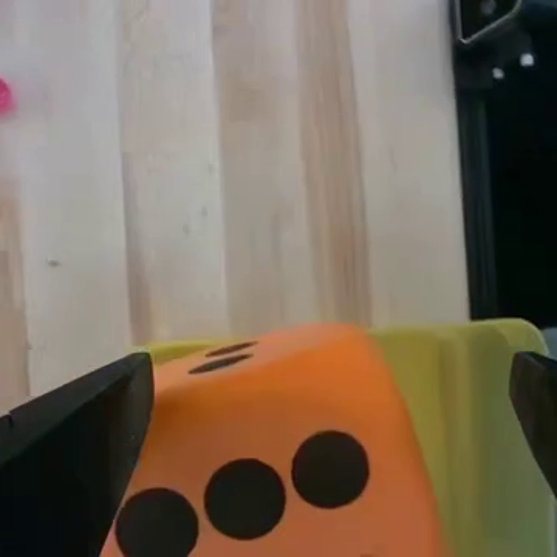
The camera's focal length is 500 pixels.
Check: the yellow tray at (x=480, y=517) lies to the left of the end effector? nope
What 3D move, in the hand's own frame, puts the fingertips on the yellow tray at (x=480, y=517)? right by 91 mm, down by 153 mm and forward by 111 mm
